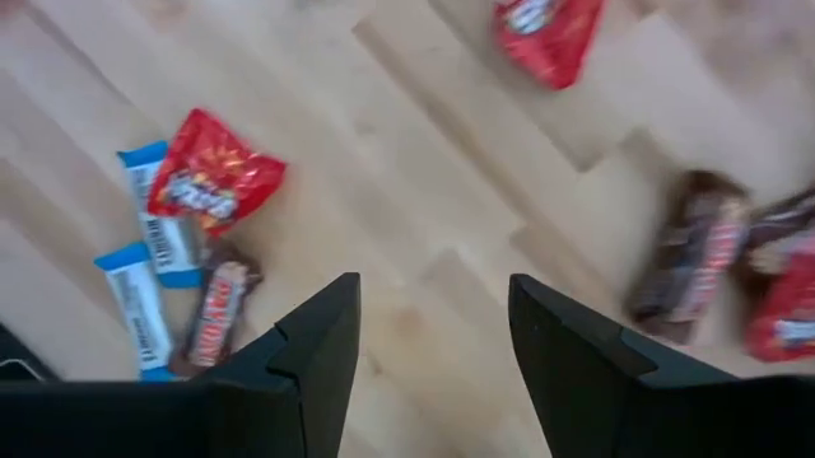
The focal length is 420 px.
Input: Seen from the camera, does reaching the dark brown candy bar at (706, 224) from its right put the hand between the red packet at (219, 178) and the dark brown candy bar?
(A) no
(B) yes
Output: A
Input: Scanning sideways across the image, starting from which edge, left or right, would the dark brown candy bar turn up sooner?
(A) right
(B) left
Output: A
